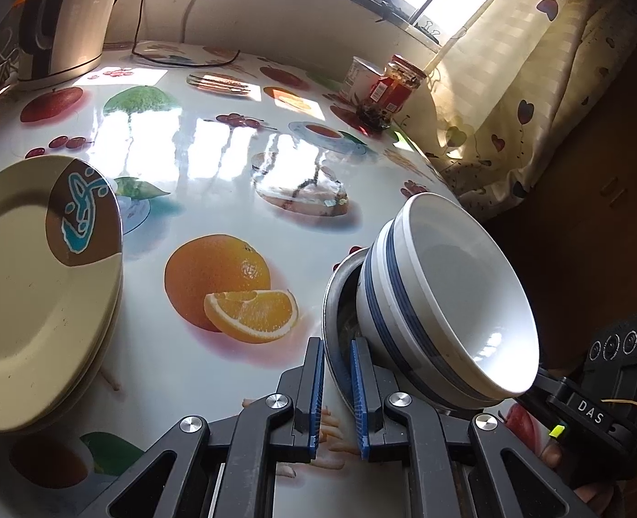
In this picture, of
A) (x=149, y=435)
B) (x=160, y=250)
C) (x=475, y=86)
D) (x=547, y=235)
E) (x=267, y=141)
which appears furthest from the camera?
(x=547, y=235)

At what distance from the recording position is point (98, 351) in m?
0.08

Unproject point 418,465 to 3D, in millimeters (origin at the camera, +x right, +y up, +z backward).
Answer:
(22, -46, -47)

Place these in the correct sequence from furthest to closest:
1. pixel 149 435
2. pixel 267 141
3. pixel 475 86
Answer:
pixel 475 86 > pixel 267 141 > pixel 149 435

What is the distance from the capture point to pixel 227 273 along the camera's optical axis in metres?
0.16

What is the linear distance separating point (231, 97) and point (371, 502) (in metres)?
0.40

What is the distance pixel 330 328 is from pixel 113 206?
0.12 metres

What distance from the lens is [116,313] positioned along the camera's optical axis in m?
0.10

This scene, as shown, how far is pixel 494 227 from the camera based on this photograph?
0.92 m

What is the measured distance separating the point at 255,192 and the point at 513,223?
101.2 cm

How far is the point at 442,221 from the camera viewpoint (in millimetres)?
146

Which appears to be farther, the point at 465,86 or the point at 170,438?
the point at 465,86

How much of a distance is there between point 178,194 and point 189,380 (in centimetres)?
12.4

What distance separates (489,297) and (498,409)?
135 millimetres

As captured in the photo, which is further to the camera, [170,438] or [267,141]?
[267,141]

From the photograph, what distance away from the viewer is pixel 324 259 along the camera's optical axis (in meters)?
0.20

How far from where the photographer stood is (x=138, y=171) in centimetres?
16.9

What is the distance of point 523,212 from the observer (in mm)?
825

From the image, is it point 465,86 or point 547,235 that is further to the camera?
point 547,235

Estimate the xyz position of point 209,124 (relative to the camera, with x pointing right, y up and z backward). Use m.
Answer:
(-0.108, 0.134, -0.239)

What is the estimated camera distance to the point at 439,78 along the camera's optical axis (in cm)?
50.3

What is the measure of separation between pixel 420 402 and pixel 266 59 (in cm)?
61.1

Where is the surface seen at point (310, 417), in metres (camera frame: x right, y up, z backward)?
(-0.003, -0.045, -0.071)
